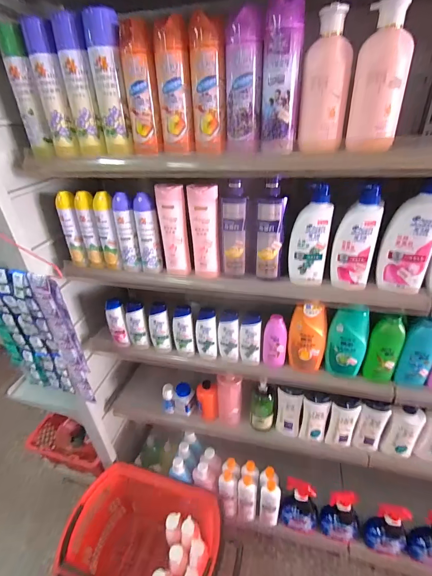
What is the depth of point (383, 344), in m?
0.71
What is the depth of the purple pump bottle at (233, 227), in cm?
68.1
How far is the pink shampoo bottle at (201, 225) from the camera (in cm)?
69.4
